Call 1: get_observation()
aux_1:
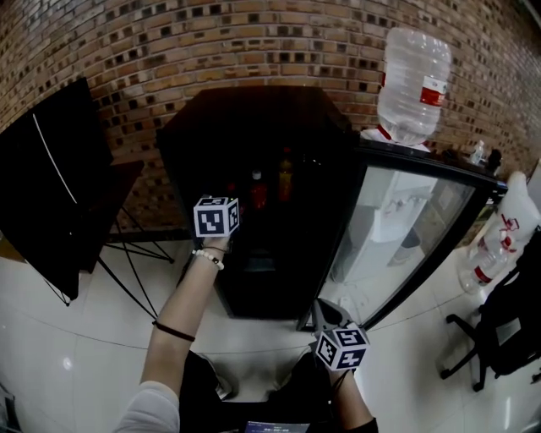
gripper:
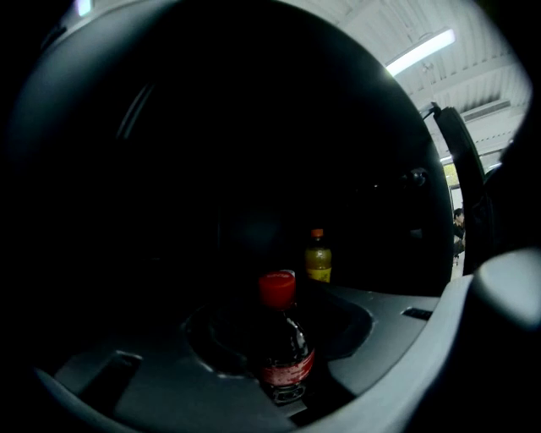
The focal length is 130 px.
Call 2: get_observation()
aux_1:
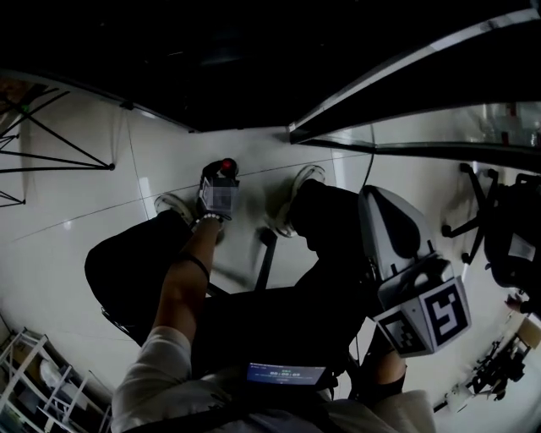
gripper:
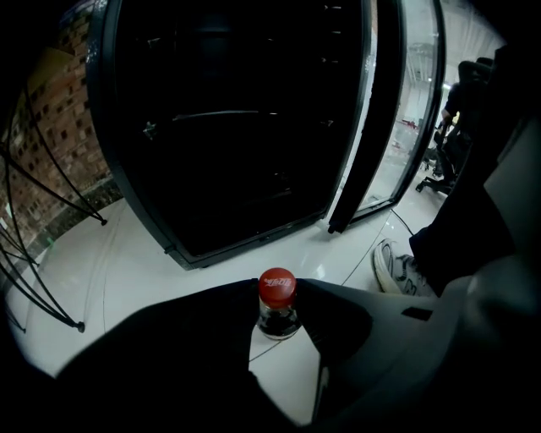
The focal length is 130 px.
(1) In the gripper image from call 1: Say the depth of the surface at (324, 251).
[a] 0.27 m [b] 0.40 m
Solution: [a] 0.27 m
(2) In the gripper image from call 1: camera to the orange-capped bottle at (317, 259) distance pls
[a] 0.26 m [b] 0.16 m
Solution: [a] 0.26 m
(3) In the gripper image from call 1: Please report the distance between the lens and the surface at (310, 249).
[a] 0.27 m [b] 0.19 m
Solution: [a] 0.27 m
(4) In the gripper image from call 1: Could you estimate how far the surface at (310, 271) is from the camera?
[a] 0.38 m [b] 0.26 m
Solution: [b] 0.26 m
